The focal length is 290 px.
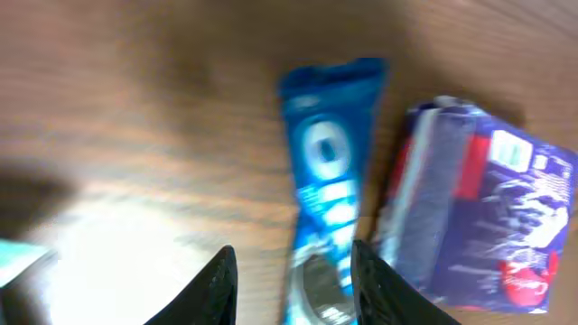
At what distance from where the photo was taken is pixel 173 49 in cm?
15.3

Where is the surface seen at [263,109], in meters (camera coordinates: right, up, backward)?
(-0.014, 0.031, -0.175)

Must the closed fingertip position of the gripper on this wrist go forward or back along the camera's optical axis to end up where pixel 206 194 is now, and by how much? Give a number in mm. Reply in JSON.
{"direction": "forward", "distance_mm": 75}

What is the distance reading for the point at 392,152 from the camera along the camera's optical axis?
8.51 inches

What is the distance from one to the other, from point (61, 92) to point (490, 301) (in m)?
0.274

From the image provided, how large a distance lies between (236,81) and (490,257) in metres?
0.190

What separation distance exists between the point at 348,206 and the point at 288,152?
0.162ft

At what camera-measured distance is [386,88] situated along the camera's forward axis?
20.6cm

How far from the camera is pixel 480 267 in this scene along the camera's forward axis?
0.180 m

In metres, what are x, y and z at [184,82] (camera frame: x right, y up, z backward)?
(-0.055, 0.042, -0.157)

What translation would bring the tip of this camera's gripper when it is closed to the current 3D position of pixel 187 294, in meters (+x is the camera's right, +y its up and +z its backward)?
(-0.021, 0.006, 0.032)

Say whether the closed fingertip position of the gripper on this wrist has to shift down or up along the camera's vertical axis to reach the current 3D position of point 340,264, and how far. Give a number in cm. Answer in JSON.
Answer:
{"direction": "down", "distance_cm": 3.1}

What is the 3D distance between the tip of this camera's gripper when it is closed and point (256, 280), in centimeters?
10.6

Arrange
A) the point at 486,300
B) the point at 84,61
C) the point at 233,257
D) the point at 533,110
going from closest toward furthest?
the point at 233,257, the point at 84,61, the point at 486,300, the point at 533,110

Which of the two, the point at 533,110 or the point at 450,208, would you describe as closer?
the point at 450,208

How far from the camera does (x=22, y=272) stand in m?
0.142

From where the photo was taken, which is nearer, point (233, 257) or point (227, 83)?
point (233, 257)

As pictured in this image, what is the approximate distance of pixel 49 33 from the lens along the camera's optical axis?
0.132 meters

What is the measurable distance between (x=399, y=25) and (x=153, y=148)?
0.179 m

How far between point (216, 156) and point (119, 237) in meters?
0.067

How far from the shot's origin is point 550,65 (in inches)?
10.71

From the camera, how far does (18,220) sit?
0.138m

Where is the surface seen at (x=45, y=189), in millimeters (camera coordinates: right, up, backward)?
(-116, -13, -140)

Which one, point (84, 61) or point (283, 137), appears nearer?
point (84, 61)

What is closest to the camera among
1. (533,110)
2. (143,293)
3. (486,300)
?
(143,293)

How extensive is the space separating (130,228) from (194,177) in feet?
0.141

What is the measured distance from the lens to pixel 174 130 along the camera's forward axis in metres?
0.158
